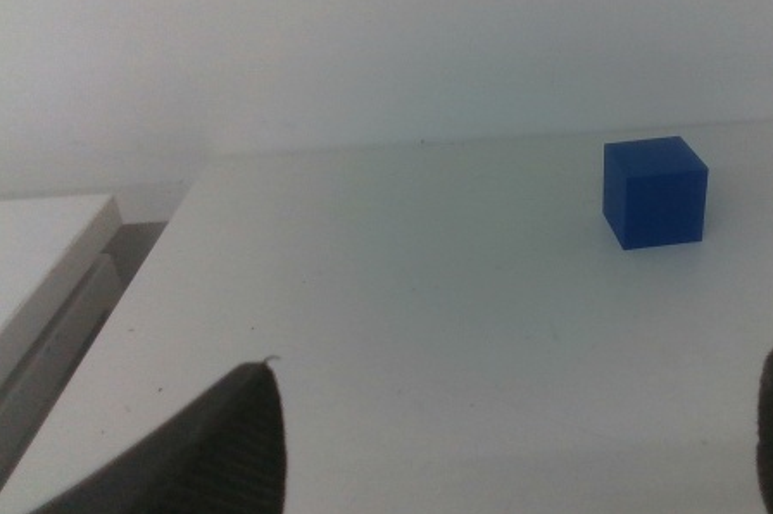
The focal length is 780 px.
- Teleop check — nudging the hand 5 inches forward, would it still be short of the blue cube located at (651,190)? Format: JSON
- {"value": true}
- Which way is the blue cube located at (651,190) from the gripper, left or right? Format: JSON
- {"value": "right"}
